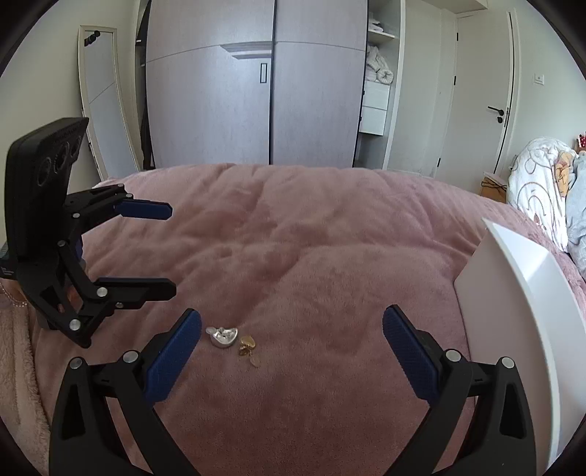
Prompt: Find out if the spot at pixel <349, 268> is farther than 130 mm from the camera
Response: yes

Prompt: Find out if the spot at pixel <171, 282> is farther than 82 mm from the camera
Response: yes

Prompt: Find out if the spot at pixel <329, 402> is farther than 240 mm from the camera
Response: no

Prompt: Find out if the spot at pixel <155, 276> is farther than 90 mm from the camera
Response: yes

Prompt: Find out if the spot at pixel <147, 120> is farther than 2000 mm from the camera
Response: no

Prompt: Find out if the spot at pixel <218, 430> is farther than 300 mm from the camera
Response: no

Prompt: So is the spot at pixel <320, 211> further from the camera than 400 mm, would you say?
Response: no

